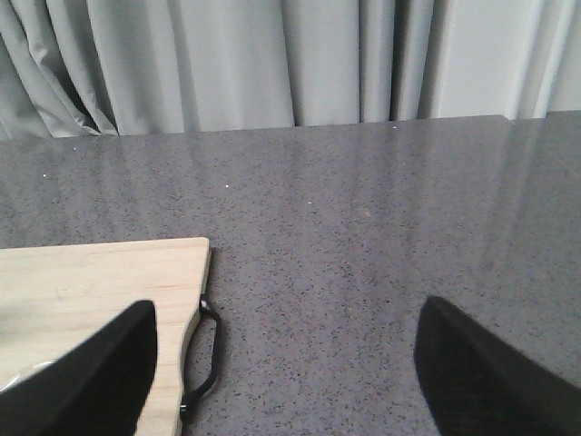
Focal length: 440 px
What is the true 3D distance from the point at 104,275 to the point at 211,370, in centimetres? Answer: Around 15.6 cm
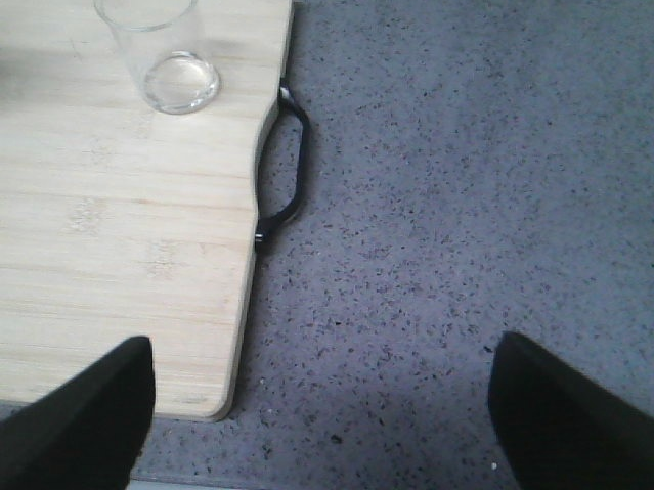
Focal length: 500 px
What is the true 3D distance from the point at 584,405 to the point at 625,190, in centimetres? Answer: Around 25.2 cm
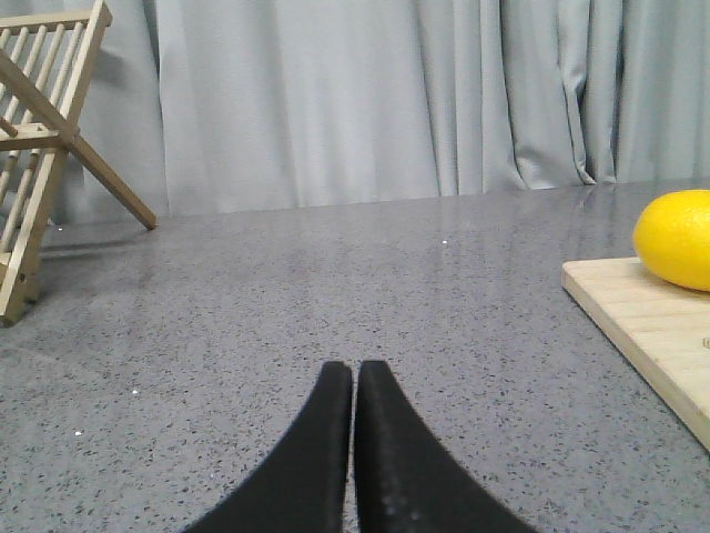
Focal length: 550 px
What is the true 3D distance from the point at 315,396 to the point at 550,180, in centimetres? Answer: Around 71.3 cm
